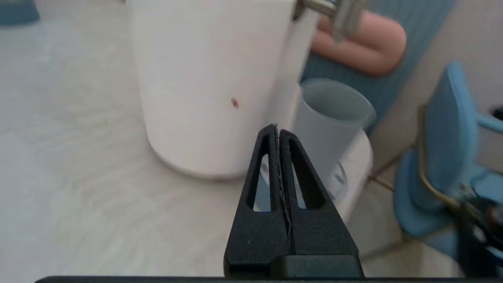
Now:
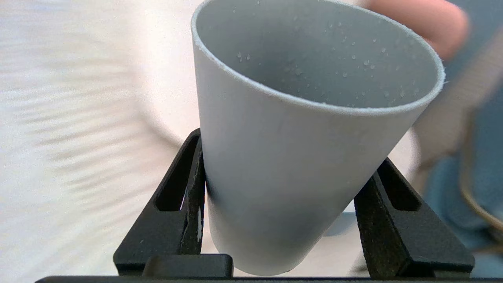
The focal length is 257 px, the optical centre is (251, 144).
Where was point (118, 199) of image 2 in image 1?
[146, 212]
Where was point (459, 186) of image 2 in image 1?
[419, 174]
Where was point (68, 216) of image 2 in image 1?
[110, 230]
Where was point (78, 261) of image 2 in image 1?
[126, 261]
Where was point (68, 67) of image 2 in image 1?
[82, 112]
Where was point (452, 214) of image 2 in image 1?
[417, 199]
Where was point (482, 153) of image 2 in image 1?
[432, 144]
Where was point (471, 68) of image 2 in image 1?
[419, 71]
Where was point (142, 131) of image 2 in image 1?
[153, 158]
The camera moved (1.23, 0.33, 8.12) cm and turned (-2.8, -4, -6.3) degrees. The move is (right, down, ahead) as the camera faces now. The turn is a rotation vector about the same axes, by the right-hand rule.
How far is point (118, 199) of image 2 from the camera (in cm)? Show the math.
Same point in image 1: (146, 212)
Lens distortion: small
Corrected for the turn = (146, 212) rotated by (2.8, 4, 6.3) degrees = (161, 187)
Shift in x = 161 - 118 = 43 px
Pixels from centre = 161 - 251 = -90 px
Depth = (focal length · move right - pixels from centre · move ahead) / shift = (257 · 1.23 - (-90) · 8.12) / 43 = (316.11 - (-730.8)) / 43 = 1046.91 / 43 = 24.3 cm
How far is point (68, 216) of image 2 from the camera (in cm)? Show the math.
Same point in image 1: (110, 230)
Lens distortion: small
Corrected for the turn = (110, 230) rotated by (2.8, 4, 6.3) degrees = (127, 199)
Shift in x = 127 - 68 = 59 px
Pixels from centre = 127 - 251 = -124 px
Depth = (focal length · move right - pixels from centre · move ahead) / shift = (257 · 1.23 - (-124) · 8.12) / 59 = (316.11 - (-1006.88)) / 59 = 1322.99 / 59 = 22.4 cm
